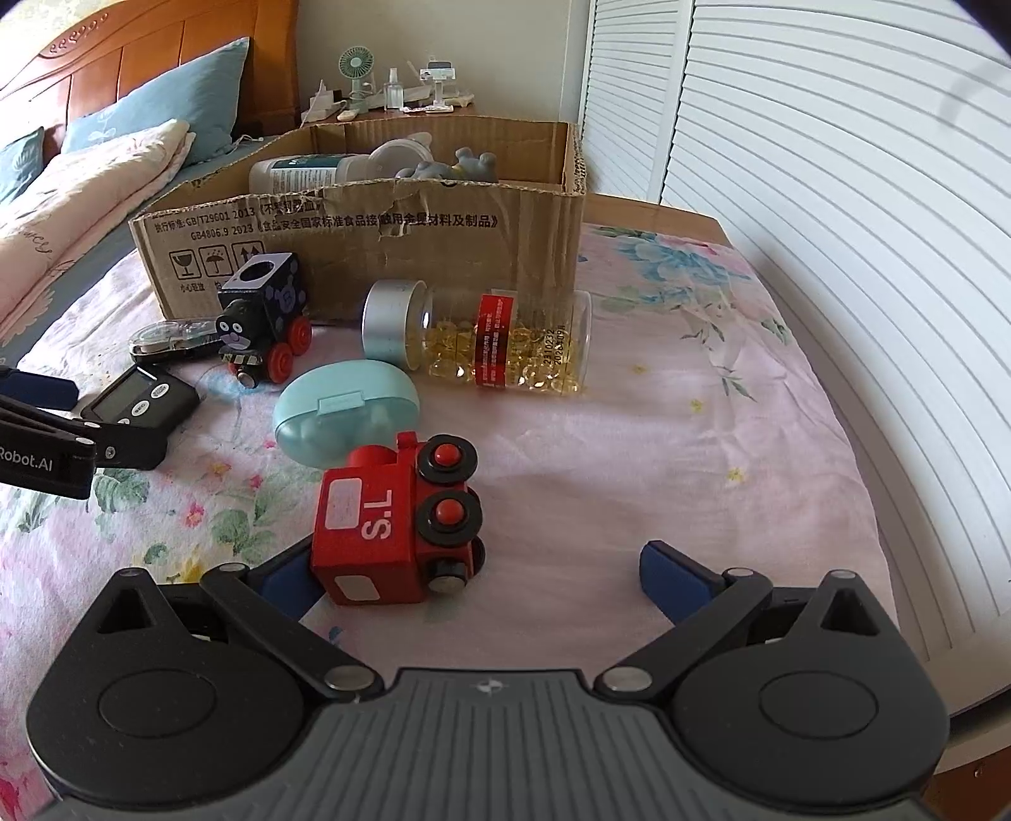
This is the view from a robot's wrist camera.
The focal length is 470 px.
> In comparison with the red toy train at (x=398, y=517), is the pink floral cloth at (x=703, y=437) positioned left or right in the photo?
Right.
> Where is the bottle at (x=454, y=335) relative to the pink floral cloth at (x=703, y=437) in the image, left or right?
Left.
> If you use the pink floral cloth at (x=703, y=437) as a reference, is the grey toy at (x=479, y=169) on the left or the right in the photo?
Left.
